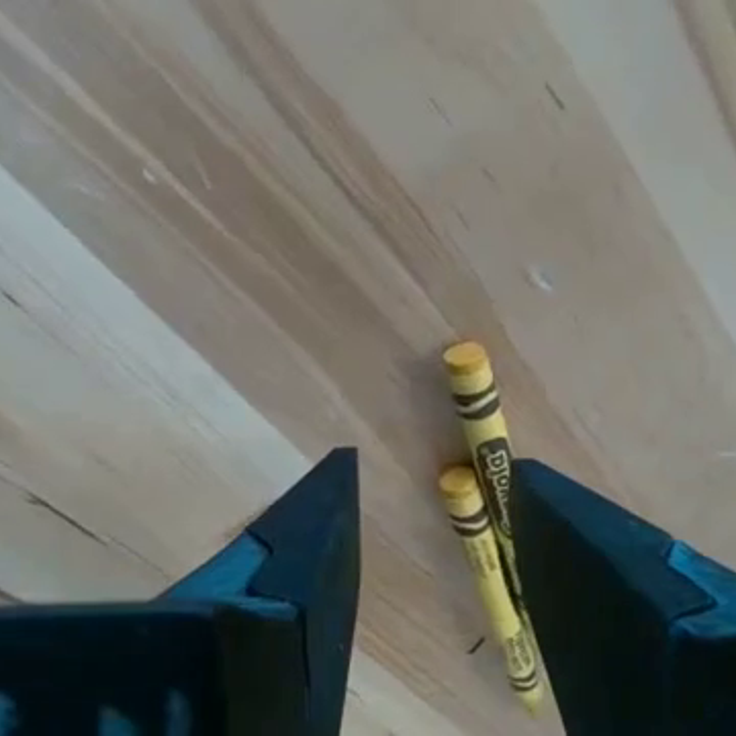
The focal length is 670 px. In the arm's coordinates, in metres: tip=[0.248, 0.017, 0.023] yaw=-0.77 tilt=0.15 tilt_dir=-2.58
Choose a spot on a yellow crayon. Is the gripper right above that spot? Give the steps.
Yellow crayon: at (461, 491)
Where the gripper would land: (445, 388)
Error right in the image ≈ 0.005 m
Error up in the image ≈ -0.026 m
Image right, in the arm's axes = (cos(yaw), sin(yaw)) = (cos(-0.77), sin(-0.77)) = (0.718, -0.696)
Image up, in the arm's axes = (-sin(yaw), cos(yaw)) = (0.696, 0.718)
Move = error right × image right + error up × image up = 0.005 × (0.718, -0.696) + (-0.026) × (0.696, 0.718) = (-0.015, -0.022) m
Target = tip + move = (0.248, 0.017) + (-0.015, -0.022) = (0.233, -0.005) m
Distance to move = √((-0.015)² + (-0.022)²) = 0.027 m
Lined up (within 0.02 m)? 0.027 ≥ 0.02, so no
